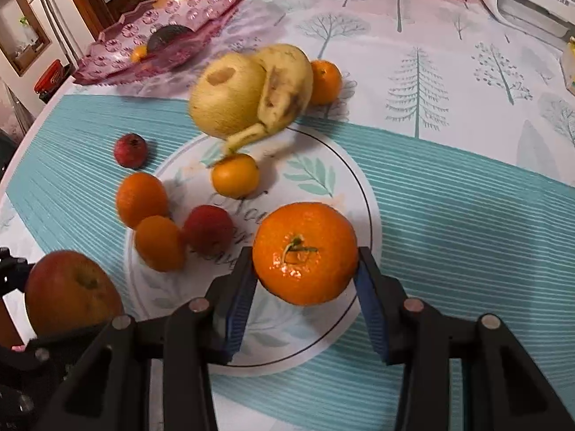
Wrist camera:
> For the orange located at [305, 246] to reach the location of the white plate located at [303, 165], what distances along the camera's left/right, up/down and forward/back are needed? (in millimetres) No need to be exact.
2 mm left, 37 mm up, 112 mm forward.
> Is the width of the orange located at [305, 246] small enough for fingers that open to 30 mm?
No.
